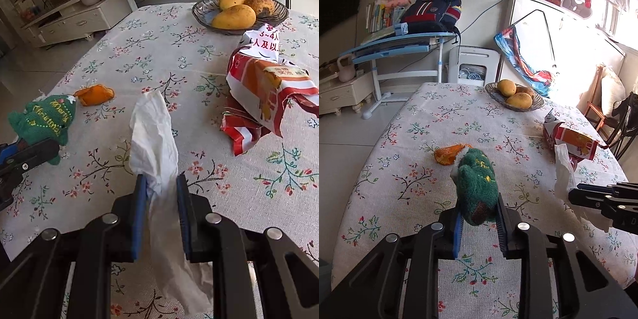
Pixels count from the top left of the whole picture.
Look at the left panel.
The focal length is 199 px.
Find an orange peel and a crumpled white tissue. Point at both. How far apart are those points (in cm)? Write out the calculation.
Orange peel: at (95, 94), depth ≈ 21.6 cm
Crumpled white tissue: at (153, 136), depth ≈ 11.7 cm
Difference in the image plane ≈ 8.5 cm
Depth difference = 21.6 - 11.7 = 9.9 cm
Distance = sqrt(difference in the image plane^2 + depth difference^2) = sqrt(8.5^2 + 9.9^2) = 13.0 cm
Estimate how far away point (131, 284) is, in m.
0.107
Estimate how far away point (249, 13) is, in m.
0.205
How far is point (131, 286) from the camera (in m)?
0.106
